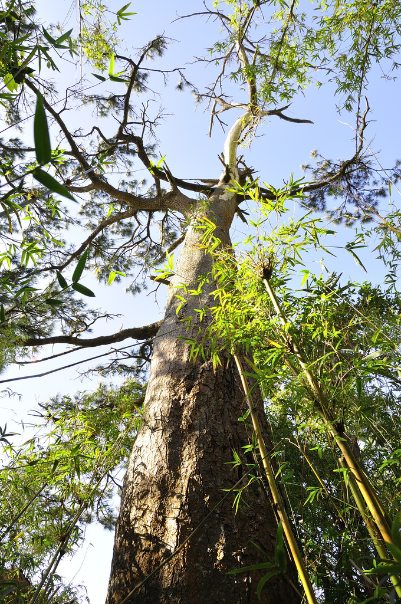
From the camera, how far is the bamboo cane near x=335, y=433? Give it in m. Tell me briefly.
Looks like 2.46 metres.

